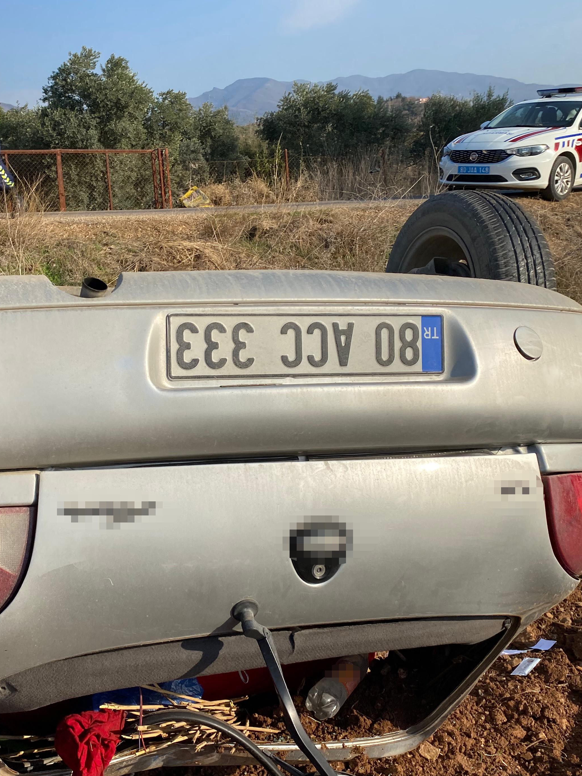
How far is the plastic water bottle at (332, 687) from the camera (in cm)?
186.0
